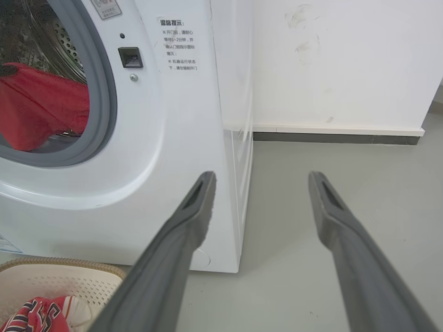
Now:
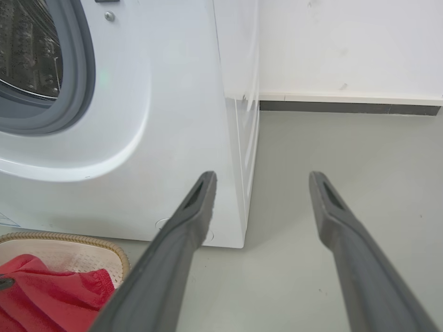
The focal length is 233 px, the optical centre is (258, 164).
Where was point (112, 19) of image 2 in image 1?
[136, 79]
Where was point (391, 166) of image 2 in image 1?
[376, 193]
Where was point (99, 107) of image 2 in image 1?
[116, 145]
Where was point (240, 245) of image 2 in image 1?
[235, 270]
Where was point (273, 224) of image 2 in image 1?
[267, 249]
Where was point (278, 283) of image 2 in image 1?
[272, 306]
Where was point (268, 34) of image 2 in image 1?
[261, 75]
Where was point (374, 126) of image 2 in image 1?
[359, 156]
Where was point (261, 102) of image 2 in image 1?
[254, 133]
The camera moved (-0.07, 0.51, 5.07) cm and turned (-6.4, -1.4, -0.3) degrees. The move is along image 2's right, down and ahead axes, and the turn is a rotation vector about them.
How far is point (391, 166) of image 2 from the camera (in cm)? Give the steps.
Match in image 1: (376, 193)
Lens distortion: small
Without the rotation = (376, 193) rotated by (6.4, 1.4, 0.3) degrees = (382, 168)
Disparity in x = 382 − 391 = -9 px, too small to triangulate
Depth ≈ 69.6 cm
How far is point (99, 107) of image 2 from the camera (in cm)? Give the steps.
Match in image 1: (116, 145)
Lens distortion: small
Without the rotation = (116, 145) rotated by (6.4, 1.4, 0.3) degrees = (122, 118)
Disparity in x = 122 − 99 = 23 px
Pixels from centre = 122 − 258 = -136 px
Depth = (focal length × move right − pixels from centre × move ahead) / disparity = (233 × (-0.07) − (-136) × 5.07) / 23 = (-16.31 − (-689.52)) / 23 = 673.21 / 23 = 29.3 cm
